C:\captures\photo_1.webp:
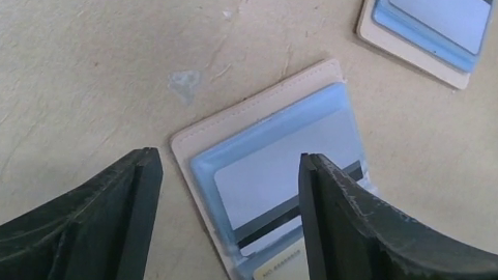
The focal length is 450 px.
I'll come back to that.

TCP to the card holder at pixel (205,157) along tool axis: 4.2 centimetres
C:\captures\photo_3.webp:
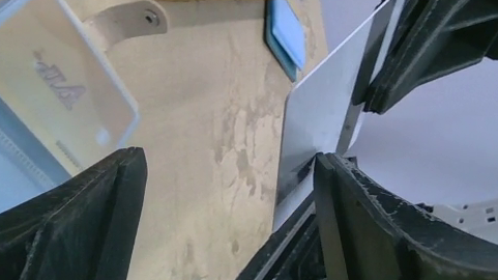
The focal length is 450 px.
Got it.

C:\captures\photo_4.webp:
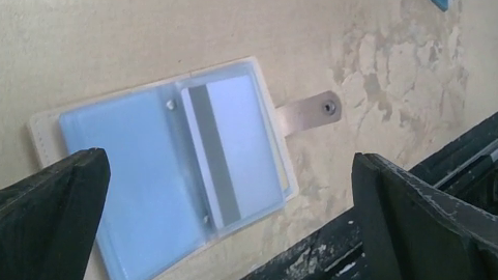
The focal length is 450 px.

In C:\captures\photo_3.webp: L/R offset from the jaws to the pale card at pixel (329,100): right: 3.0 centimetres
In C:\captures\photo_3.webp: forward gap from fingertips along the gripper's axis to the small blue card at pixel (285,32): 32.5 centimetres
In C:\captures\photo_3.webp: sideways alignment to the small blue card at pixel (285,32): right: 4.8 centimetres
